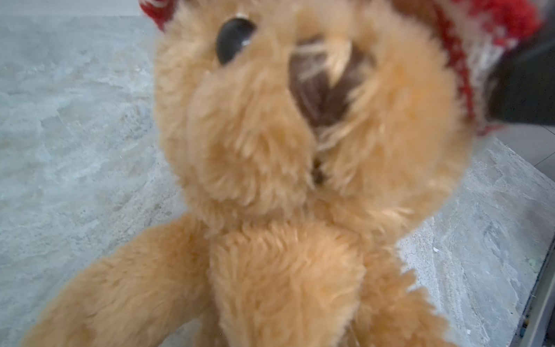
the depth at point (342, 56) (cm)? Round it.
It's about 5 centimetres away.
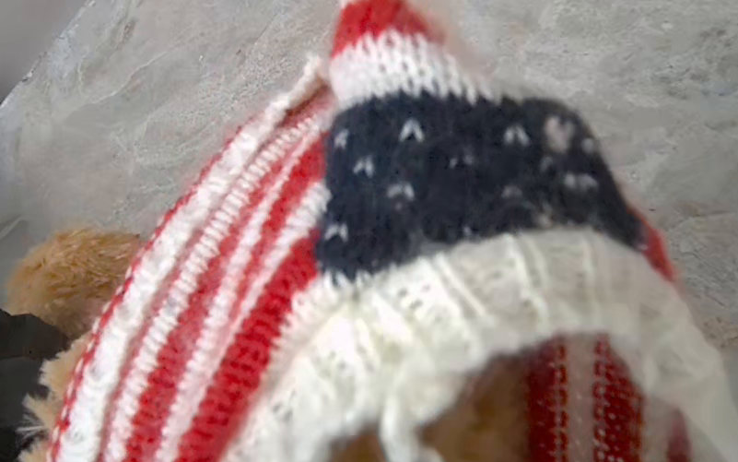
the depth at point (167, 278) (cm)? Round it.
It's about 11 centimetres away.
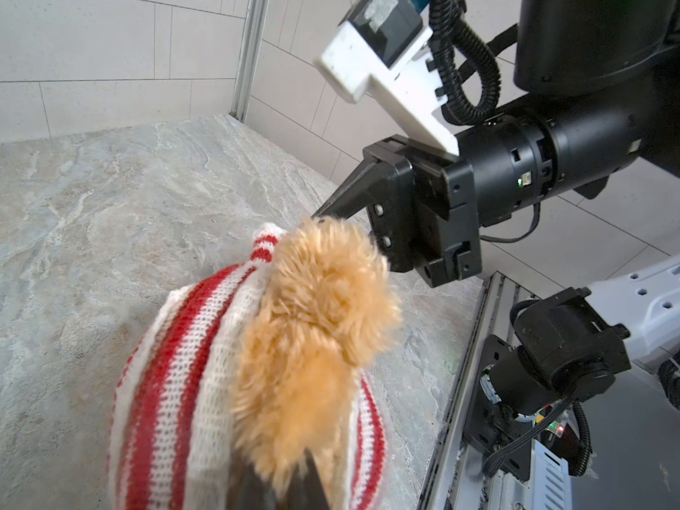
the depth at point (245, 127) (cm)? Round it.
It's about 78 centimetres away.
